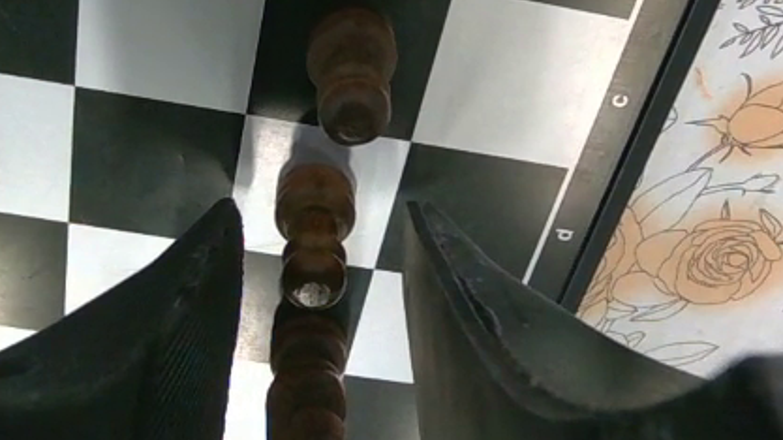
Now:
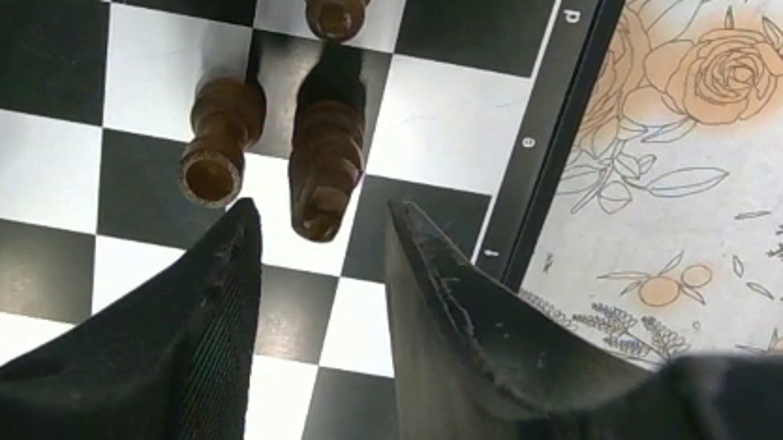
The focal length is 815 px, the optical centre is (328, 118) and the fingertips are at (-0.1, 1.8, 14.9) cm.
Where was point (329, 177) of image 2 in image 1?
[311, 439]
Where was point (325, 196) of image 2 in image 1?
out of view
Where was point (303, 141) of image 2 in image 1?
[283, 374]
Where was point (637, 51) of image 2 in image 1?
[629, 240]
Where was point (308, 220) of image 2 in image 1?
out of view
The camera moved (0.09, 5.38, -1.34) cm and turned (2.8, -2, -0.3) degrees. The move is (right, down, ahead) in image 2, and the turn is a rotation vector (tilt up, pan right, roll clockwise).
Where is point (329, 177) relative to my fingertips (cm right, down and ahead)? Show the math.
In image 1: (311, 439)
Lens distortion: small
Corrected for the turn = (311, 439) rotated by (-2.8, 2, 0.3) degrees = (338, 486)
Parallax in y = 486 - 177 = 309 px
Pixels from centre = 486 - 118 = 368 px
Depth = (focal length * move down - pixels from centre * move ahead) / parallax = (815 * 5.38 - 368 * (-1.34)) / 309 = (4384.7 - (-493.12)) / 309 = 4877.82 / 309 = 15.8 cm
Right of the camera = (x - centre x) * depth / focal length = (329 - 328) * 15.8 / 815 = 0.0 cm
Down from the camera = (y - centre y) * depth / focal length = (177 - 118) * 15.8 / 815 = 1.1 cm
Offset = (right, down, depth) - fingertips = (0.0, 1.1, 15.8) - (-0.1, 1.8, 14.9) = (0.1, -0.7, 0.9) cm
Between the fingers? maybe
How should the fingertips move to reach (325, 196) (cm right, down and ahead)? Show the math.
In image 1: out of view, so can't triangulate
Depth by eye ≈ 15.5 cm
Right of the camera = (x - centre x) * depth / focal length = (325 - 328) * 15.5 / 815 = -0.1 cm
Down from the camera = (y - centre y) * depth / focal length = (196 - 118) * 15.5 / 815 = 1.5 cm
Offset = (right, down, depth) - fingertips = (-0.1, 1.5, 15.5) - (-0.1, 1.8, 14.9) = (0.0, -0.3, 0.6) cm
Between the fingers? maybe
